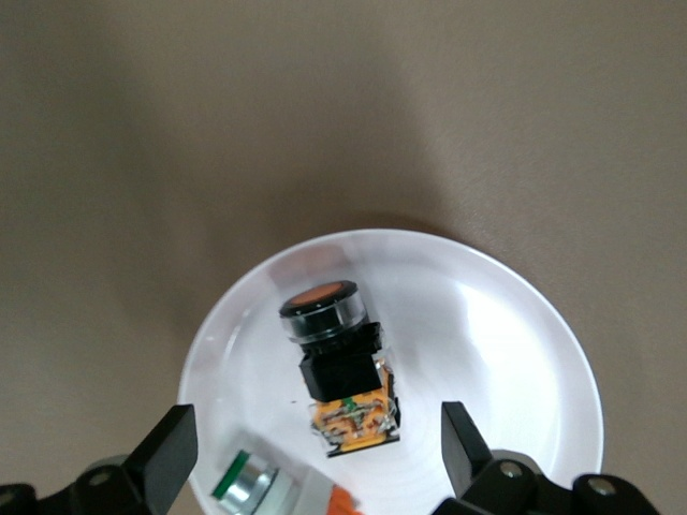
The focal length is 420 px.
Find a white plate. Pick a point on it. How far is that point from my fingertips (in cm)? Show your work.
Where the fingertips would meet: at (318, 410), depth ≈ 16.4 cm
White plate: at (476, 338), depth ≈ 18.4 cm
Ahead = object depth − fingertip depth = 18.4 − 16.4 = 2.0 cm
Right of the fingertips ≈ 6.8 cm
Down from the fingertips ≈ -2.5 cm
Straight-line distance = √(ahead² + right² + down²) = √(2.0² + 6.8² + (-2.5)²) = 7.5 cm
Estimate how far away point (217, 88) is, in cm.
18.8
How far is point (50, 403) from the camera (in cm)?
22.3
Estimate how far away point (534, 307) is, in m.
0.17
